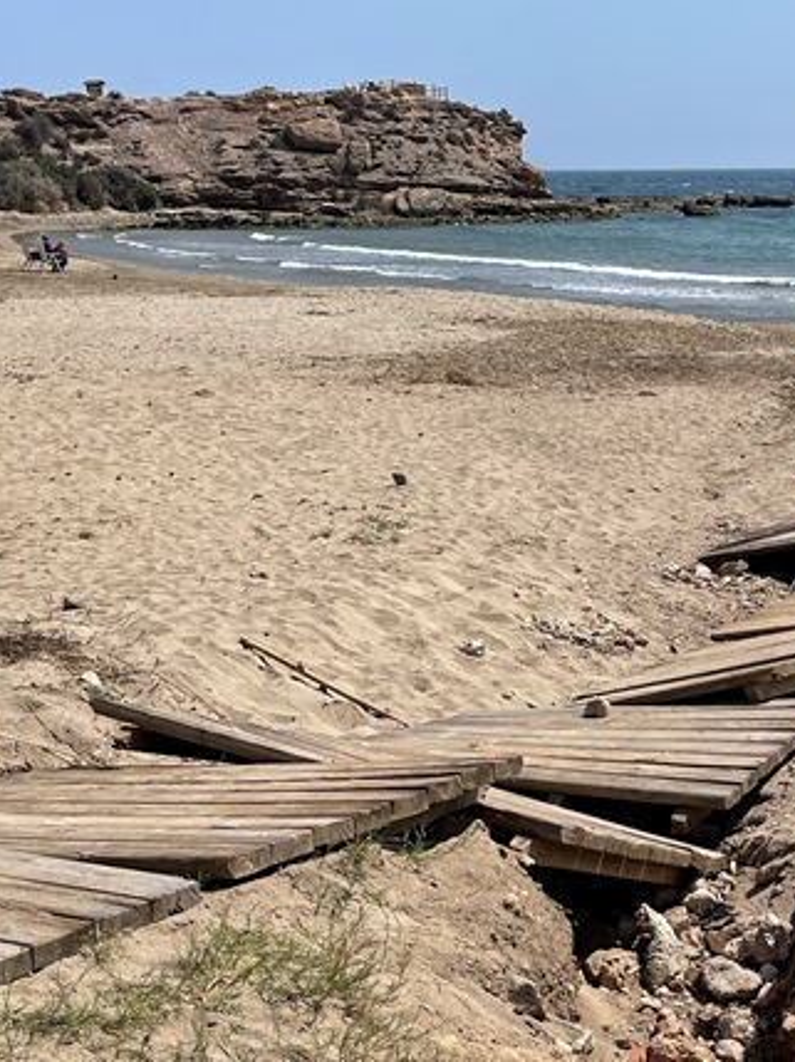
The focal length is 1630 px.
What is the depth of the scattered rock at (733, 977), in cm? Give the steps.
Edges: (697, 979), (763, 980)
Physical size ~ 21.3 cm
Apparent size = sqrt((763 - 697)**2 + (980 - 979)**2) = 66 px
Distance = focal length * physical size / apparent size = 1630 * 21.3 / 66 = 526.0 cm
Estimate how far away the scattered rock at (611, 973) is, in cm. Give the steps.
Edges: (582, 970), (640, 970)
Physical size ~ 18.7 cm
Apparent size = 640 - 582 = 58 px
Distance = focal length * physical size / apparent size = 1630 * 18.7 / 58 = 525.5 cm
